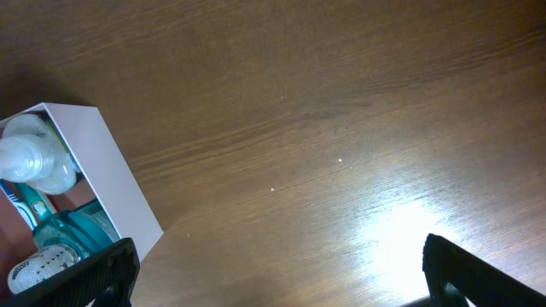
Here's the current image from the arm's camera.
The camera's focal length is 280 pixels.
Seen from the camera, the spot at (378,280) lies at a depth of 0.41 m.
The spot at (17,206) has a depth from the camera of 0.34 m.
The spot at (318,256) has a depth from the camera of 0.40 m.
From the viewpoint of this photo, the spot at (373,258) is 0.40 m away.
